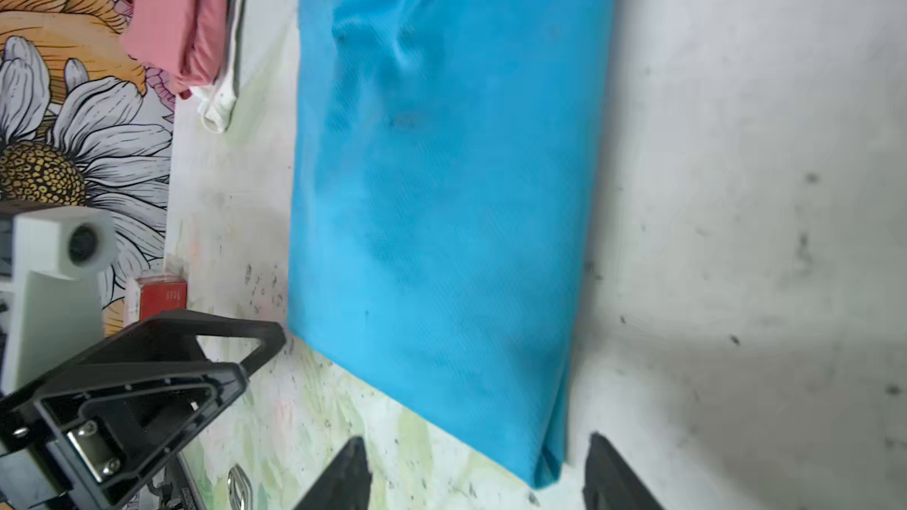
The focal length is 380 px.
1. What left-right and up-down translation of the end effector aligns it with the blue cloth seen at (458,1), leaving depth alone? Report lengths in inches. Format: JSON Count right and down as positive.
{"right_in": -0.3, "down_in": -3.8}
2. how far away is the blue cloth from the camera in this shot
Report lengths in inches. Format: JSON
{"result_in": 5.4}
